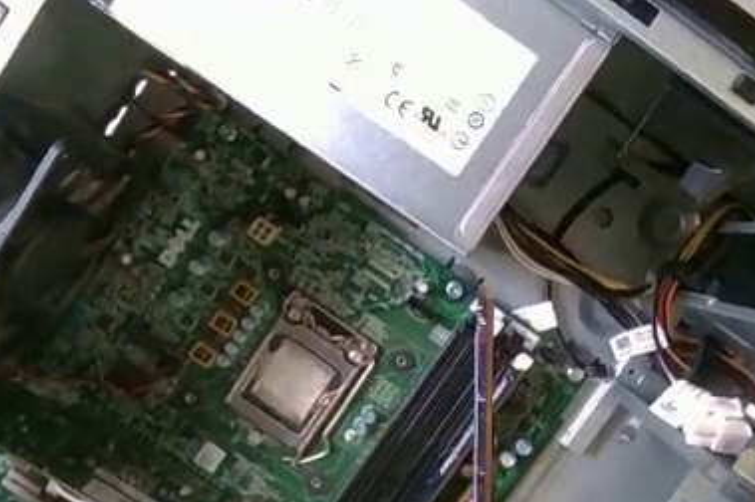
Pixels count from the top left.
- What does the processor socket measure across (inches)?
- Approximately 2.0 in.
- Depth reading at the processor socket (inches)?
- Approximately 15.0 in.
